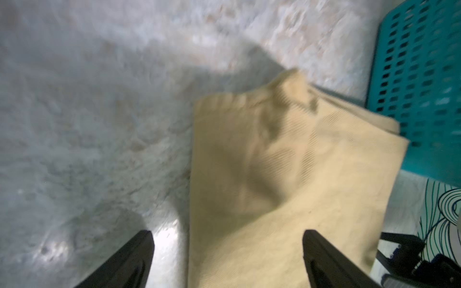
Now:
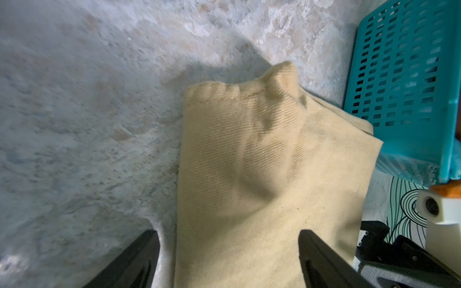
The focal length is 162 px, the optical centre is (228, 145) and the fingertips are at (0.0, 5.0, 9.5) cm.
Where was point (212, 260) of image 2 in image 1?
[221, 260]
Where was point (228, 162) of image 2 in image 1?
[235, 170]
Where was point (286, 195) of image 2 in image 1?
[295, 200]
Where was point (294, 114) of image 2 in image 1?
[302, 121]
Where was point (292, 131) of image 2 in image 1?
[301, 139]
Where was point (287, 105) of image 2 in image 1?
[295, 113]
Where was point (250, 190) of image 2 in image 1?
[257, 196]
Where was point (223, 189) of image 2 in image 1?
[230, 195]
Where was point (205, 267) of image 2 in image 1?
[214, 266]
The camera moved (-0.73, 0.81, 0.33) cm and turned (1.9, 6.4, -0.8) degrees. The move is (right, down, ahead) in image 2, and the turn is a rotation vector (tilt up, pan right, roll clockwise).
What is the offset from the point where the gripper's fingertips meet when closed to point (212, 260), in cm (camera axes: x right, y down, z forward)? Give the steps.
In image 1: (221, 260)
Lens distortion: small
Without the rotation = (221, 260) rotated by (-1.9, -6.4, 0.8) degrees = (201, 269)
Disparity in x = 201 - 212 = -11 px
Pixels from centre = 201 - 228 = -27 px
Depth = (focal length · move right - pixels from centre · move ahead) / disparity = (162 · (-0.73) - (-27) · 0.33) / (-11) = (-118.26 - (-8.91)) / (-11) = -109.35 / (-11) = 9.9 cm
Right of the camera ≈ -0.9 cm
Down from the camera ≈ 6.6 cm
From the fingertips = (right, down, depth) - fingertips = (-0.9, 6.6, 9.9) - (0.0, 5.0, 9.5) = (-0.9, 1.6, 0.4) cm
Between the fingers? maybe
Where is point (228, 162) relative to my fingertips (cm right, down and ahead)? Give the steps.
In image 1: (235, 170)
Lens distortion: small, but non-square pixels can throw off triangulation
Depth ≈ 10.3 cm
Right of the camera = (x - centre x) · depth / focal length = (228 - 228) · 10.3 / 162 = 0.0 cm
Down from the camera = (y - centre y) · depth / focal length = (162 - 145) · 10.3 / 162 = 1.1 cm
From the fingertips = (right, down, depth) - fingertips = (0.0, 1.1, 10.3) - (0.0, 5.0, 9.5) = (0.0, -3.9, 0.8) cm
Between the fingers? no
